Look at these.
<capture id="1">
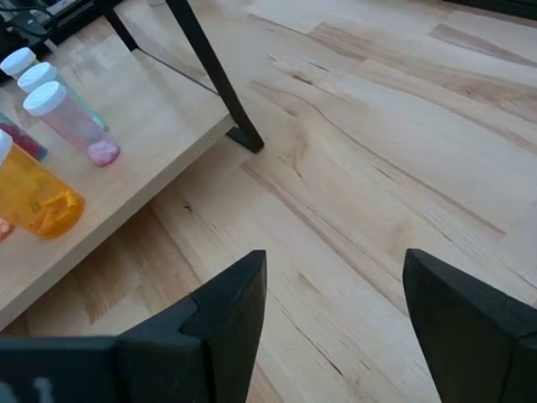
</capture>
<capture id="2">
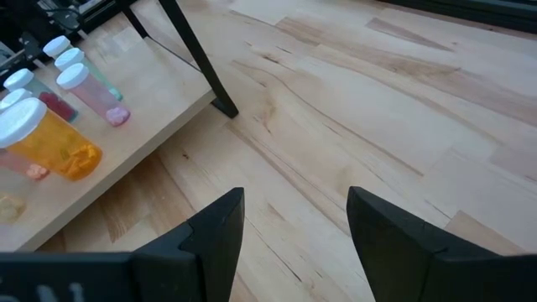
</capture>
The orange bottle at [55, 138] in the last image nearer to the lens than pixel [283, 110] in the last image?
Yes.
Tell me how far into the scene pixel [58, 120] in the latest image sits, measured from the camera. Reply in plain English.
The distance between the lens and pixel [58, 120] in the latest image is 223 mm.
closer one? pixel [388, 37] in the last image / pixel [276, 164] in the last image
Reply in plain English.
Depth-wise, of pixel [388, 37] in the last image and pixel [276, 164] in the last image, the nearer is pixel [276, 164] in the last image.
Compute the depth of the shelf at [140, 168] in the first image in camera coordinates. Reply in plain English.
Along the camera's viewing axis, the shelf at [140, 168] in the first image is 275 mm out.
